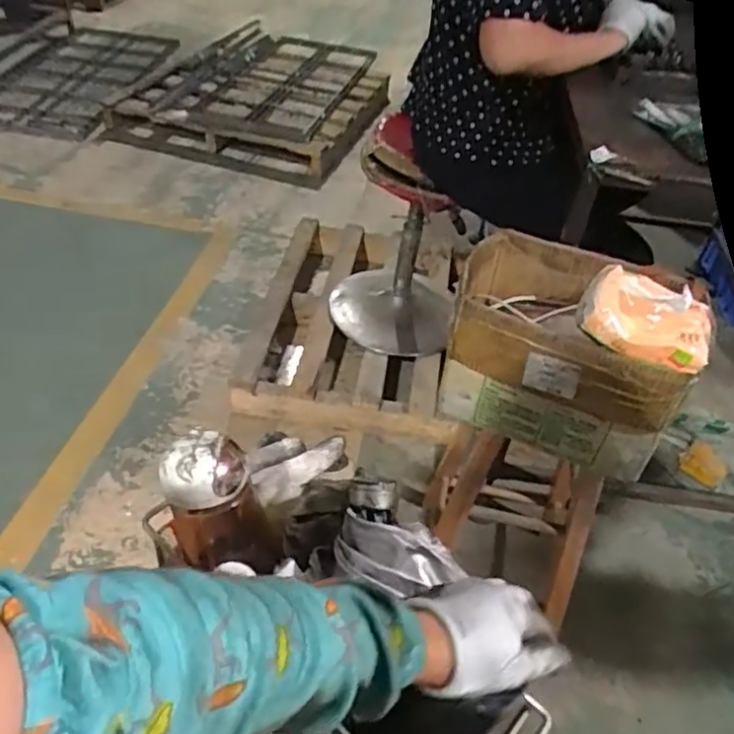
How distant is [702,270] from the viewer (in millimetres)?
2242

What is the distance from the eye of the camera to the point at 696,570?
142.4 cm

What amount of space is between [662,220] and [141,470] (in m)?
1.853

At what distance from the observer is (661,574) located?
141.0 centimetres

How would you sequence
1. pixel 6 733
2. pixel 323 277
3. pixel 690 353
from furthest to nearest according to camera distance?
pixel 323 277, pixel 690 353, pixel 6 733

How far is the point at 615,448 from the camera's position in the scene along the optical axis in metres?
0.794

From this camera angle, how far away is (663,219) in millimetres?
2238

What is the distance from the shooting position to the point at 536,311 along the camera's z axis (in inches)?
31.38

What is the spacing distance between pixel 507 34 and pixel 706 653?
3.955 feet

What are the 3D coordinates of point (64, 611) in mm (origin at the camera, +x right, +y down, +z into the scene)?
(-116, 94, 251)

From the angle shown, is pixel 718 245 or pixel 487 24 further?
pixel 718 245

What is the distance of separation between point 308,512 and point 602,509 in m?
1.069

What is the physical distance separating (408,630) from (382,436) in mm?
1236

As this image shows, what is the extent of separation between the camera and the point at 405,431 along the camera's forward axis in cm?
162.3

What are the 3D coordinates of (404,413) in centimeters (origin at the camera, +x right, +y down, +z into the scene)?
(9.3, 11.5, 160.1)

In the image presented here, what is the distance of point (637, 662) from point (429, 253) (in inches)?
49.56

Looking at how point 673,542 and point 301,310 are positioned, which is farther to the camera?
point 301,310

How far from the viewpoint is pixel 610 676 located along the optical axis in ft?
3.864

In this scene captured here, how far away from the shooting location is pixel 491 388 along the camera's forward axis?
2.670 feet

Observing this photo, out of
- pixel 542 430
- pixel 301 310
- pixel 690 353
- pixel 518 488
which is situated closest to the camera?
pixel 690 353

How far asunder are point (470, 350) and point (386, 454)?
0.866 meters

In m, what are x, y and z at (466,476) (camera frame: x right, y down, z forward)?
(0.159, 0.175, 1.047)

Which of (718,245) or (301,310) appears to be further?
(718,245)
